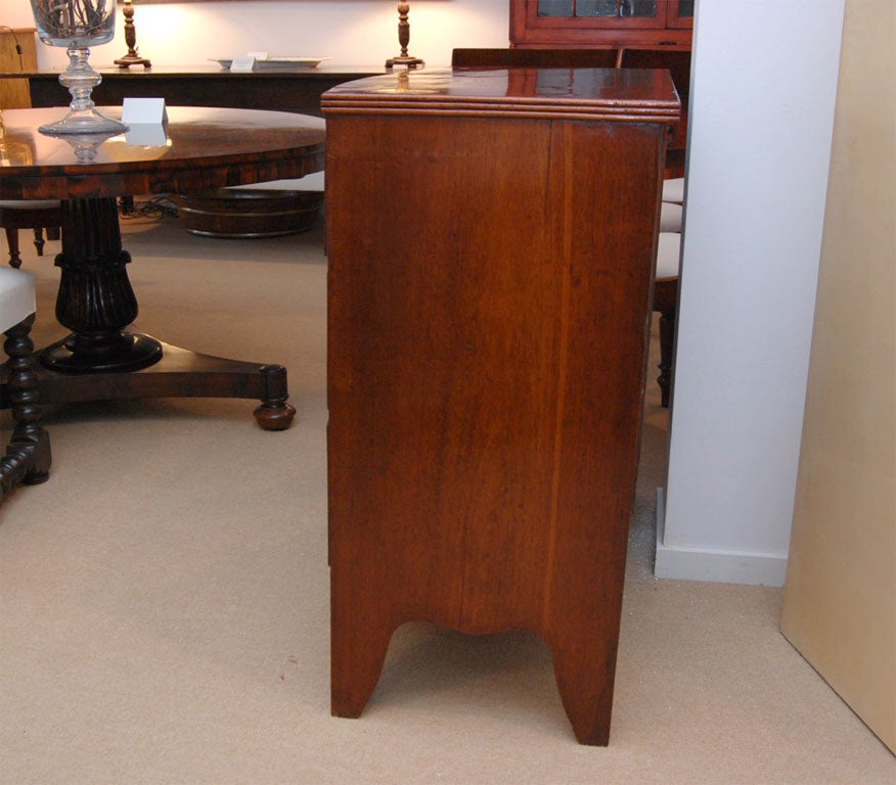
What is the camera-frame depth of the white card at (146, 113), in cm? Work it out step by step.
Opposite edges: (122, 111), (166, 111)
Actual span parallel to the image plane ~ 12.4 cm
Apparent span = 166 - 122 = 44 px
Focal length ~ 1050 px
Distance from the camera = focal length * actual span / apparent span = 1050 * 12.4 / 44 = 295.9 cm
